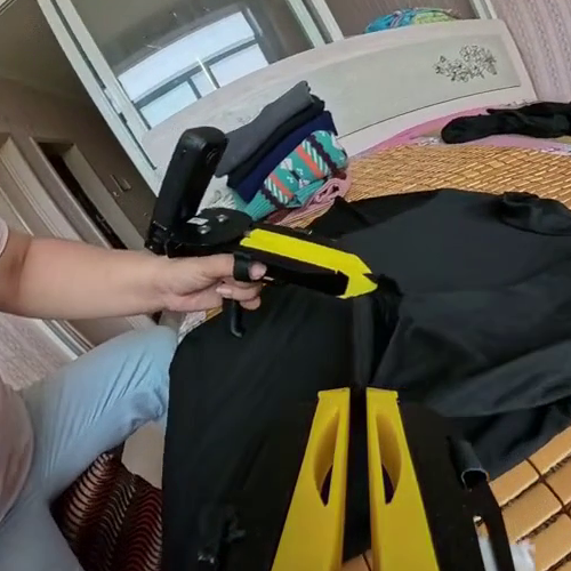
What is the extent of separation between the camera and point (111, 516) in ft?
1.459

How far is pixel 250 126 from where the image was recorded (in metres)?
0.949

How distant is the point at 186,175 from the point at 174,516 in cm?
31.7

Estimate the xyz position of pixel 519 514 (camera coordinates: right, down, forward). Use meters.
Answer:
(0.136, 0.126, 0.118)

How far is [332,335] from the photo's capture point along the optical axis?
1.187 feet

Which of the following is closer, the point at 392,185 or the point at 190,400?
the point at 190,400

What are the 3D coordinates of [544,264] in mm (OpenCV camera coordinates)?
(287, -46, 295)

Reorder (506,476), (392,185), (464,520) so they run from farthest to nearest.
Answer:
(392,185)
(506,476)
(464,520)

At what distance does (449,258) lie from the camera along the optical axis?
391mm

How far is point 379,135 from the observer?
151.0 cm

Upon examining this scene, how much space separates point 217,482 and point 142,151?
64.00 inches

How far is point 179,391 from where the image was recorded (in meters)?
0.460

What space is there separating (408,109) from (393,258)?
4.614ft

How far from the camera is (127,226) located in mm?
4069

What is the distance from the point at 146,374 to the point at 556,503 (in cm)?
70.3

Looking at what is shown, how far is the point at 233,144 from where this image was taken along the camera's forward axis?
948 millimetres

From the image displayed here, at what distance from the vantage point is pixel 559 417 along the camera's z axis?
5.87 inches

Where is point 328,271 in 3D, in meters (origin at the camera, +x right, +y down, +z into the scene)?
(0.034, -0.012, 0.260)

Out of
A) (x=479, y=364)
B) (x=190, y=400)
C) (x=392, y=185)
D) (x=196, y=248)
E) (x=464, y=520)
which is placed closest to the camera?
(x=464, y=520)

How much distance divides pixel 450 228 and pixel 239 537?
50.1cm

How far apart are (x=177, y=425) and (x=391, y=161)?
3.565ft

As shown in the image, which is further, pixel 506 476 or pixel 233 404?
pixel 233 404
